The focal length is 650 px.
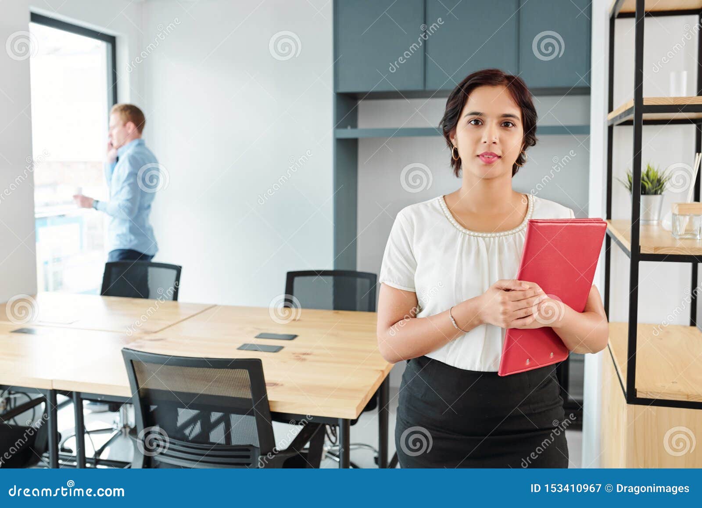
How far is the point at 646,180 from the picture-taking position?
241 cm

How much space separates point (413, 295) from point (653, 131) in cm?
170

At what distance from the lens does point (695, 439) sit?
184 centimetres

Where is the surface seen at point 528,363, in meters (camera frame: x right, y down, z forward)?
(0.37, 0.22, 1.35)

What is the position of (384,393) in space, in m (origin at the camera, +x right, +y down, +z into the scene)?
(0.14, 0.58, 2.72)

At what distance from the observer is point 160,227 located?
5.00 meters

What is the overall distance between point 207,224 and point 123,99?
109 cm

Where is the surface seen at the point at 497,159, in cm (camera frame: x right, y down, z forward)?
(30, -20, 135)

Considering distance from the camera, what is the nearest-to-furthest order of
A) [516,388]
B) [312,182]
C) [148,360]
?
[516,388]
[148,360]
[312,182]

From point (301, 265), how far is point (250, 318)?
170cm

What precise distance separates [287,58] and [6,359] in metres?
2.90

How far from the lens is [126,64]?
475cm

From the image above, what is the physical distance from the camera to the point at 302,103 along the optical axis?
454 cm

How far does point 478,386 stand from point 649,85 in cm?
185

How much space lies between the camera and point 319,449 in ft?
7.16

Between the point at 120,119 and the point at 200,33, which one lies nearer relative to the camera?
the point at 120,119

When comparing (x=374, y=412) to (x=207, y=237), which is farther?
(x=207, y=237)

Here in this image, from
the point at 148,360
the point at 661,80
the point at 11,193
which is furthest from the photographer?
the point at 11,193

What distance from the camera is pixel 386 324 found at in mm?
1405

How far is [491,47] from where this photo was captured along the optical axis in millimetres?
3656

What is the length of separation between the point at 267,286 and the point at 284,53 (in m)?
1.66

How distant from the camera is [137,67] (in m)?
4.85
